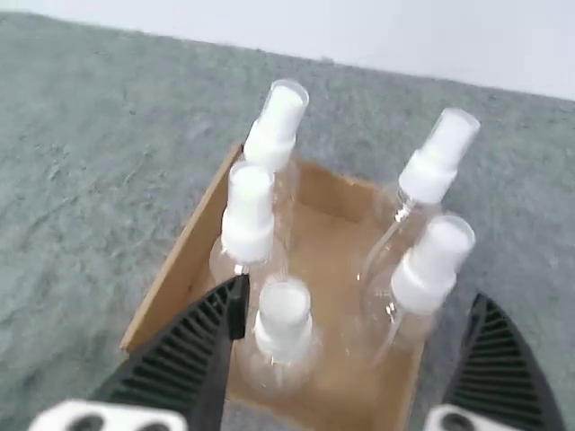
Estimate how far from the lens the point at [400, 15] is. Answer in cm. Number only. 45.0
Which is closer to the camera if you compare the cardboard box at [177, 266] and the point at [63, 415]? point at [63, 415]
which is deeper the point at [350, 319] or the point at [128, 102] point at [128, 102]
What's the depth to the point at [407, 65] (cm)? Number only. 50.2
Where along the depth axis is the point at [122, 198], counting from the camera (cm)? Number only. 38.8
The point at [204, 138] — depth (cm)? Number only. 43.2
